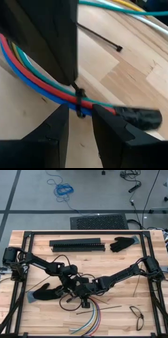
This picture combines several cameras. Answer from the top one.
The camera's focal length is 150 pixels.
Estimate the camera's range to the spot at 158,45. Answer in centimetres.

22.8 centimetres

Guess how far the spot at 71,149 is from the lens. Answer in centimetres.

11.4 centimetres

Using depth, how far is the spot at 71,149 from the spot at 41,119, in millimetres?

33 millimetres

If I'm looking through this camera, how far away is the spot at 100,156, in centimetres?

9.0 centimetres

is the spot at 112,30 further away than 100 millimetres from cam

yes

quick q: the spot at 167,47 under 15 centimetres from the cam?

no

